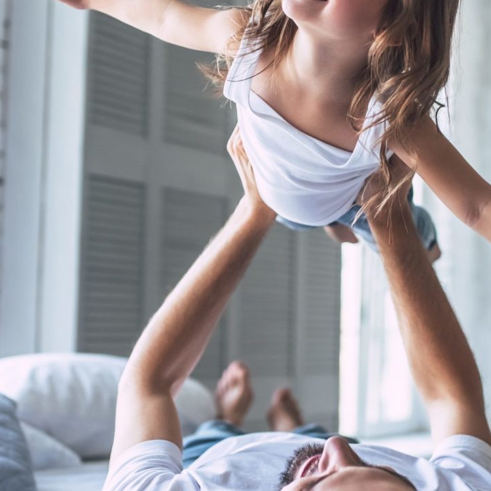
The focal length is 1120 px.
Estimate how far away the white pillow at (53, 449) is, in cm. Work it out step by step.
Opposite edges: (19, 424), (82, 462)
Real span ≈ 15.4 cm
Span in pixels = √((82 − 19)² + (462 − 424)²) = 74 px
Distance = focal length × real span ÷ span in pixels = 1120 × 15.4 ÷ 74 = 233.1 cm
